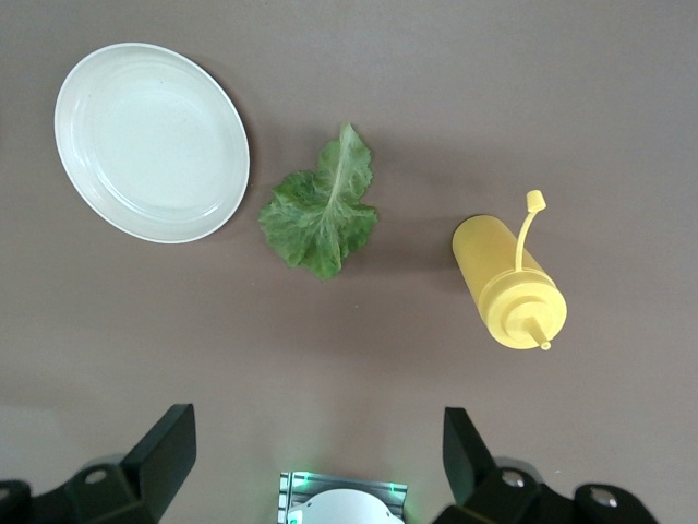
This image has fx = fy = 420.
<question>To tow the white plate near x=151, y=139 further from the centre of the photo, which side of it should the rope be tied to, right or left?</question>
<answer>Left.</answer>
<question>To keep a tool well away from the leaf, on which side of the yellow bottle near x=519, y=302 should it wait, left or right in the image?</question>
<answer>Right.</answer>
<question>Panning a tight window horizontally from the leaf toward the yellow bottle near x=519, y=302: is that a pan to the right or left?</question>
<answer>Right.</answer>
